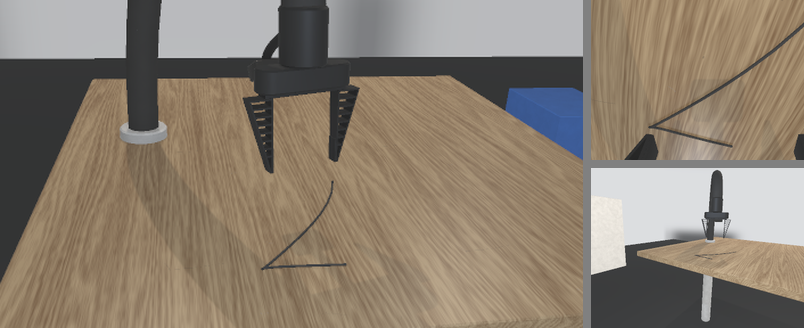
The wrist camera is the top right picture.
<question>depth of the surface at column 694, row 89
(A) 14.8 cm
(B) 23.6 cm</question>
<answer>B</answer>
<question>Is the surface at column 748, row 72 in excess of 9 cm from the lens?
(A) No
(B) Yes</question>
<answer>B</answer>
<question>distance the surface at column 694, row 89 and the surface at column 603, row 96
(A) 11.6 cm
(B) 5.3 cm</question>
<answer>A</answer>
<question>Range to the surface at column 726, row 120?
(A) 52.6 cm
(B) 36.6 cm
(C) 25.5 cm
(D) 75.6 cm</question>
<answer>C</answer>
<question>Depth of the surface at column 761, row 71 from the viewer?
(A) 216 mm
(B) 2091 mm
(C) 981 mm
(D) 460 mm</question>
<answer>A</answer>
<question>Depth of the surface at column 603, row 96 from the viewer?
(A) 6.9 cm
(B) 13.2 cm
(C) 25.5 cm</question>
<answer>C</answer>
